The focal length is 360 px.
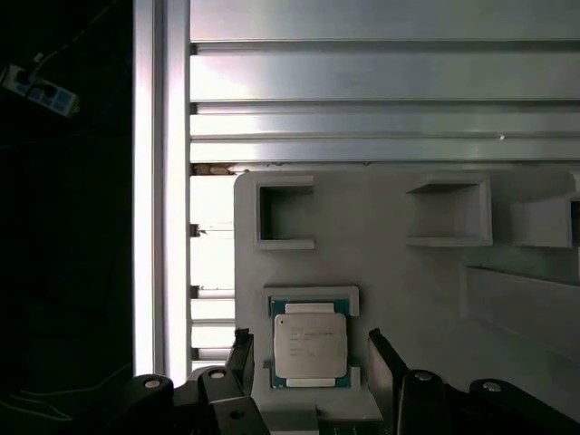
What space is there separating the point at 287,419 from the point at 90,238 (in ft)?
3.308

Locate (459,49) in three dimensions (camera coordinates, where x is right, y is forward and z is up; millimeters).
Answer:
(113, 234, 115)

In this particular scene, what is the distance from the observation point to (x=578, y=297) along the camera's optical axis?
13.2 cm

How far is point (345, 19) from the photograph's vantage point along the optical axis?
0.235 meters

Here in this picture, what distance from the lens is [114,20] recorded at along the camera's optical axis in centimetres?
104.0

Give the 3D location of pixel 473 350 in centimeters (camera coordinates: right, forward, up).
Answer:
(11.7, 22.4, -7.9)

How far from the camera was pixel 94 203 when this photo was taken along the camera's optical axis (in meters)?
1.035

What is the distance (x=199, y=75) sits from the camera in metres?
0.235

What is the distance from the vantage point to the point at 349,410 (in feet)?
0.730

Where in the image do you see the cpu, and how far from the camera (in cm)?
(310, 345), 20.9 cm

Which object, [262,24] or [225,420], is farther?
[262,24]

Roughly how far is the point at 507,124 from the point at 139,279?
0.853ft

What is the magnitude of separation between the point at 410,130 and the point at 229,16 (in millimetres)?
141

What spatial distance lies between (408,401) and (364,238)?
14.1cm

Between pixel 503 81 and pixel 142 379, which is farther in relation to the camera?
pixel 503 81

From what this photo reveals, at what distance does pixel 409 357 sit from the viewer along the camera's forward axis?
0.733 feet

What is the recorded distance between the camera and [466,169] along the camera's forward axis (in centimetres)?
23.3

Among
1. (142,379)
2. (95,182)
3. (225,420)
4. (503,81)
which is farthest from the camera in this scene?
(95,182)

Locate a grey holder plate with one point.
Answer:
(408,282)
